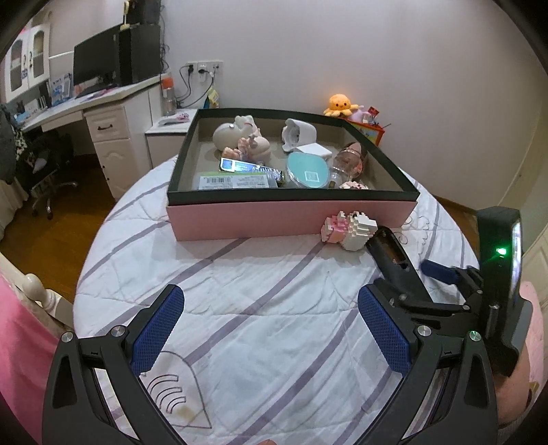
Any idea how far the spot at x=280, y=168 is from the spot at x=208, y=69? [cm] 121.6 cm
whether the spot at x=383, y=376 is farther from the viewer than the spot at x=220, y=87 no
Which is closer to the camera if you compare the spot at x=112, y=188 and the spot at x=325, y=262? the spot at x=325, y=262
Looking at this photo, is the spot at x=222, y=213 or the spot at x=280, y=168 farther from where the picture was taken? the spot at x=280, y=168
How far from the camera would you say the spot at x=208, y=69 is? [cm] 101.7 cm
